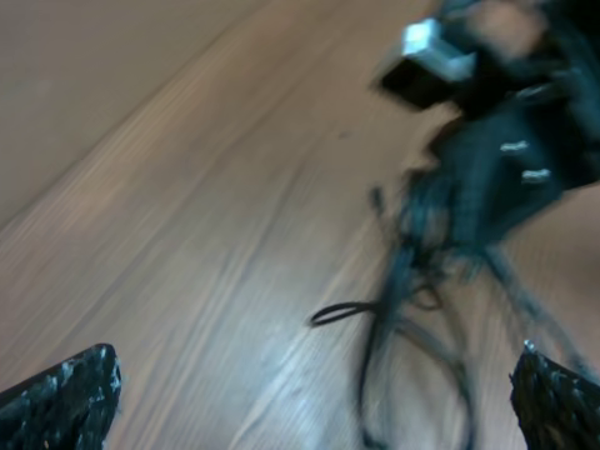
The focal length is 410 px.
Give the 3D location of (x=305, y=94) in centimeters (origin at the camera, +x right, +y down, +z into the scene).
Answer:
(0.9, -20.1, 62.6)

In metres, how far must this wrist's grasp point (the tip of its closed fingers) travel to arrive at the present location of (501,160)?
0.174

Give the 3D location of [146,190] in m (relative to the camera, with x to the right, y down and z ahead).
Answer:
(-0.197, -0.044, 0.537)

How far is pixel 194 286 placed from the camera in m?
0.471

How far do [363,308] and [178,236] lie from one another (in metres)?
0.238

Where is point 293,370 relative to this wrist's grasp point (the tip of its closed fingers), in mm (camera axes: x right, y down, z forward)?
(-11, 118, 329)

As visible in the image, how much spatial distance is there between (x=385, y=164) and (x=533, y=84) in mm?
339

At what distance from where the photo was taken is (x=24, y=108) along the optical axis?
1.532ft

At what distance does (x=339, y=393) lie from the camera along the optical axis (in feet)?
1.357

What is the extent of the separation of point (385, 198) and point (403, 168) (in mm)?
58

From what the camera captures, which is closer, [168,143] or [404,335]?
[404,335]

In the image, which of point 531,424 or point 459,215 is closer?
point 531,424

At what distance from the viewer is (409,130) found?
0.591 metres

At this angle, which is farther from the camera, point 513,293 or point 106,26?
point 106,26

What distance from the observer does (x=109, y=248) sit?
496 mm

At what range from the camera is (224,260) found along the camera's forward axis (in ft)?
1.598

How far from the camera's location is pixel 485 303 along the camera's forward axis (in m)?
0.461

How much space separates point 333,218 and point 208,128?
22.9 cm

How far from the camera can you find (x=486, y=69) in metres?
0.227

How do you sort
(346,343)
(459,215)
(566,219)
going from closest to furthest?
(459,215)
(346,343)
(566,219)

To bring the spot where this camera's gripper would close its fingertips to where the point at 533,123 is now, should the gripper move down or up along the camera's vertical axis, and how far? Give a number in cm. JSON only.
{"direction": "up", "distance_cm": 9.1}

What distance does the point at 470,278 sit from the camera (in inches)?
18.74

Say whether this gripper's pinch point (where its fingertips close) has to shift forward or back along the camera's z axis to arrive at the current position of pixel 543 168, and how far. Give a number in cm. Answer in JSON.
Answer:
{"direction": "forward", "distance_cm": 12.3}

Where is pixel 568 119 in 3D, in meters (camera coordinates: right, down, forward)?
(0.150, -0.059, 0.217)

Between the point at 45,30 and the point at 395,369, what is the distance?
20.52 inches

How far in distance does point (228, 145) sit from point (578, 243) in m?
0.482

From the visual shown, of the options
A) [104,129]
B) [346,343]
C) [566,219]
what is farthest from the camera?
[104,129]
